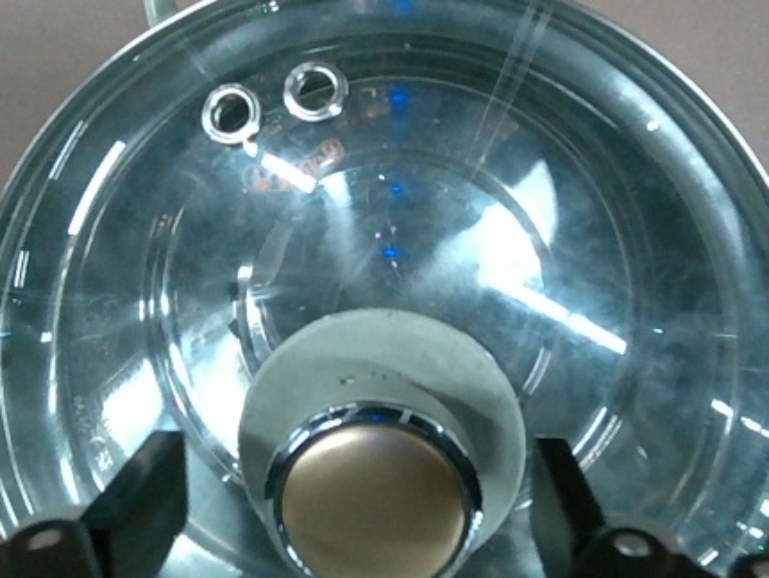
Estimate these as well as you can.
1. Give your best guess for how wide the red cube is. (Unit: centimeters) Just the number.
not visible
2. Give the pixel coordinates of a coppery knob.
x=371, y=500
